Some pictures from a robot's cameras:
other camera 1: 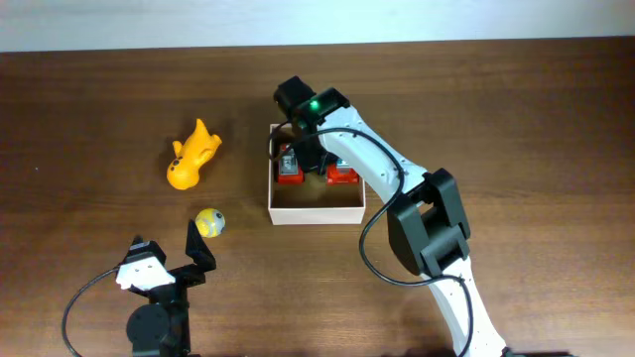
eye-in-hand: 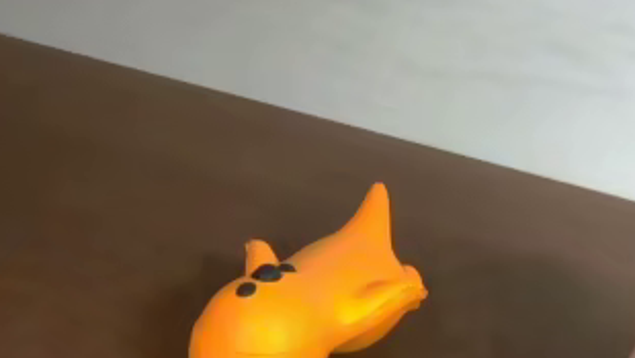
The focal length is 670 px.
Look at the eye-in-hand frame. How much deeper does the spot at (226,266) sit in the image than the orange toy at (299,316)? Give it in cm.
11.8 cm behind.
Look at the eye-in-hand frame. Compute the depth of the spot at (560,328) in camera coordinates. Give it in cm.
The depth is 42.3 cm.
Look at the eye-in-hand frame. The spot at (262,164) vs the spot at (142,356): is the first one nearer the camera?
No.
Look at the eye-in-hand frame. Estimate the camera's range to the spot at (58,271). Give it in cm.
Close to 36.9 cm.
